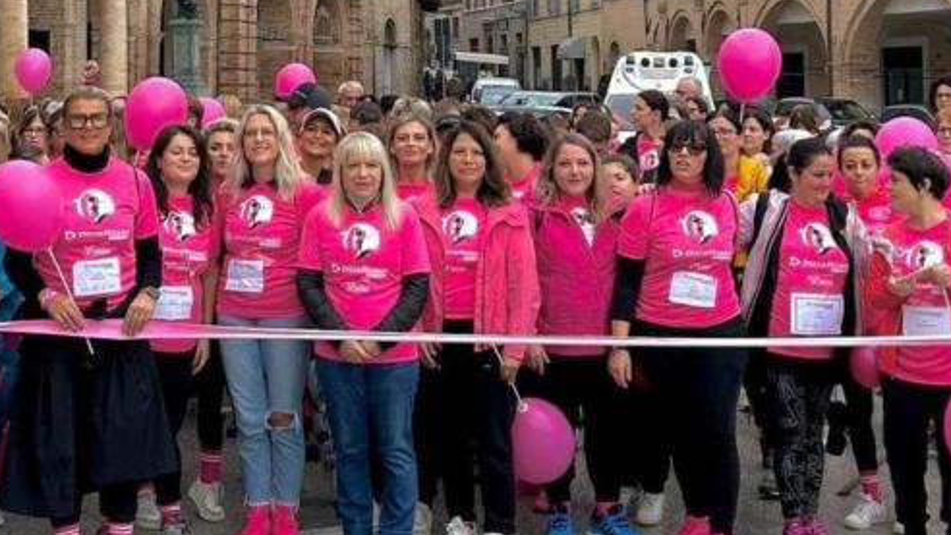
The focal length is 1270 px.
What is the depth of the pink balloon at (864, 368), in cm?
560.2
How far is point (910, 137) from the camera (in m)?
7.625
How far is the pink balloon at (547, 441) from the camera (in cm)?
558.2
